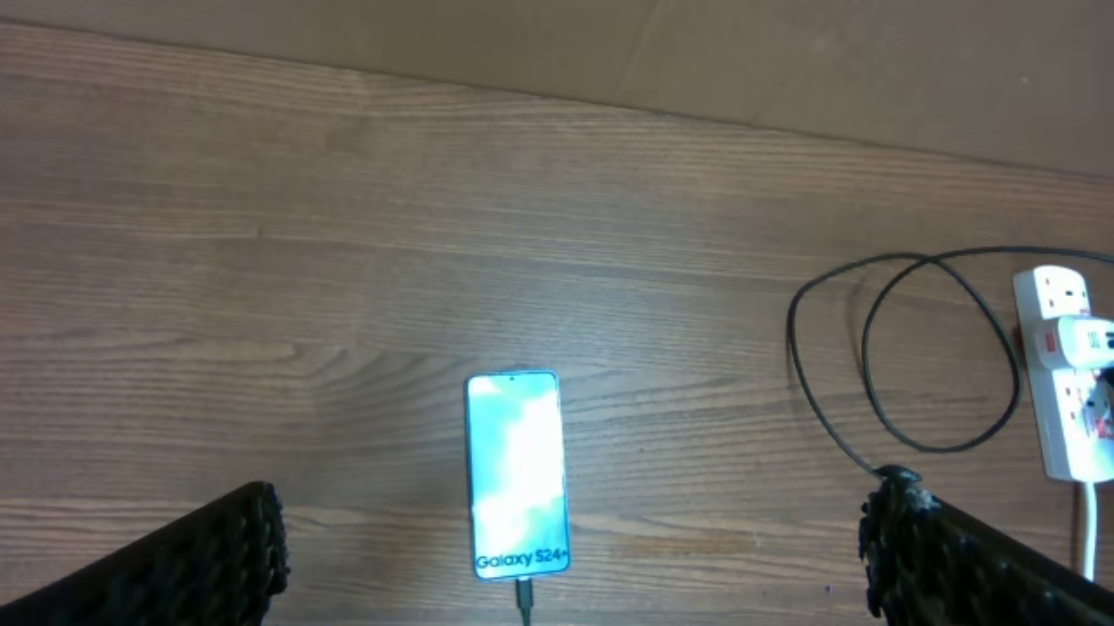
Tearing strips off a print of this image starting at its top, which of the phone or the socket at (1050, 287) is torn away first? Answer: the socket
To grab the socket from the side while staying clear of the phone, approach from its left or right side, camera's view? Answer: right
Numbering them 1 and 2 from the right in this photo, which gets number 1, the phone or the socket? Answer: the socket
